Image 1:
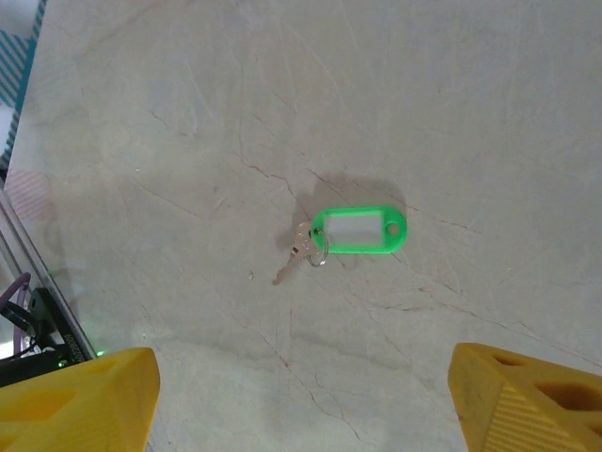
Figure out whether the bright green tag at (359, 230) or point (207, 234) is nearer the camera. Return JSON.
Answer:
{"answer": "bright green tag at (359, 230)"}
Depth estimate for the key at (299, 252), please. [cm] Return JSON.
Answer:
{"answer_cm": 20.0}
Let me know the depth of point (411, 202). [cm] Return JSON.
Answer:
{"answer_cm": 16.5}
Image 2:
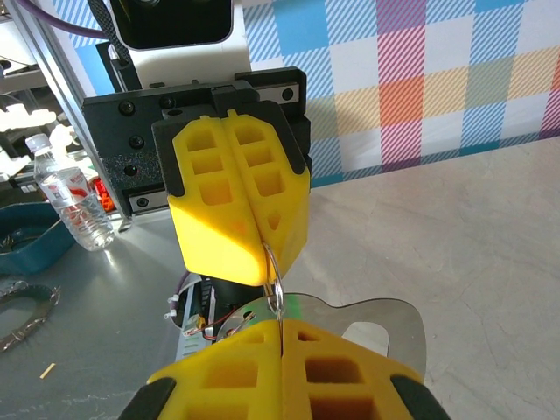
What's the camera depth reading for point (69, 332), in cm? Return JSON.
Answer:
{"answer_cm": 50.0}
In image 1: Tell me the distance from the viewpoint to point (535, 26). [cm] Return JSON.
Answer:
{"answer_cm": 13.8}
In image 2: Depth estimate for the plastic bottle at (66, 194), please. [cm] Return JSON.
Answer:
{"answer_cm": 60.0}
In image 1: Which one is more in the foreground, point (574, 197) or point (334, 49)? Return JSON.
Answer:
{"answer": "point (574, 197)"}
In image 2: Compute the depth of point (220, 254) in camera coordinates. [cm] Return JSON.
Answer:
{"answer_cm": 11.1}
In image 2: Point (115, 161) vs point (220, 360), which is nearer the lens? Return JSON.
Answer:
{"answer": "point (220, 360)"}
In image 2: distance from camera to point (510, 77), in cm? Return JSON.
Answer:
{"answer_cm": 67.3}
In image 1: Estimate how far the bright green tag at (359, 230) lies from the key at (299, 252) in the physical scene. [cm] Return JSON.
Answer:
{"answer_cm": 3.8}
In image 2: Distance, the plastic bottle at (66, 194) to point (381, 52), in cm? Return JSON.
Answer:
{"answer_cm": 62.2}
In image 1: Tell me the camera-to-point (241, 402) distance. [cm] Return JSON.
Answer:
{"answer_cm": 22.6}
